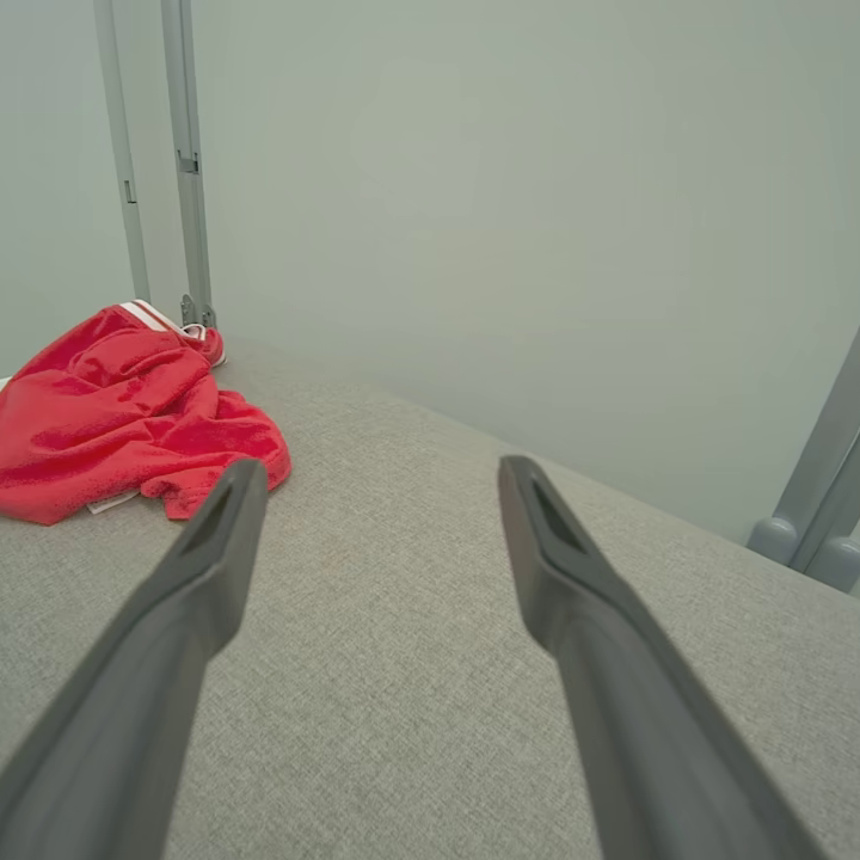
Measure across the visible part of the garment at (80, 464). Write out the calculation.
Real size: about 14.6 cm
Edges: (3, 513), (215, 381)
Apparent size = sqrt((215 - 3)^2 + (513 - 381)^2) = 250 px
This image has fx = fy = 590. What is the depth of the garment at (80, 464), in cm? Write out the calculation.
Distance = focal length * real size / apparent size = 590 * 14.6 / 250 = 34.5 cm
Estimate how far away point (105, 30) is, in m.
0.76
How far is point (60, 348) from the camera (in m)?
0.42
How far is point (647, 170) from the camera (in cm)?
52.3
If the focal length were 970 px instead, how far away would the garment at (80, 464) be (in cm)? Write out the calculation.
Distance = focal length * real size / apparent size = 970 * 14.6 / 250 = 56.6 cm
